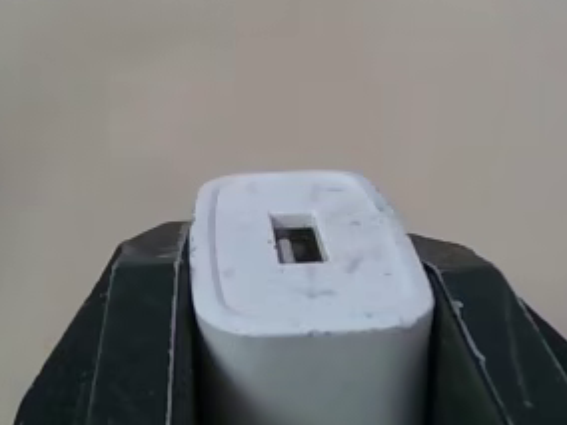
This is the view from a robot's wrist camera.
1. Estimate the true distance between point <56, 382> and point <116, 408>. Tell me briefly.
Approximately 0.7 cm.
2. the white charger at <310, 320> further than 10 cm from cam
No
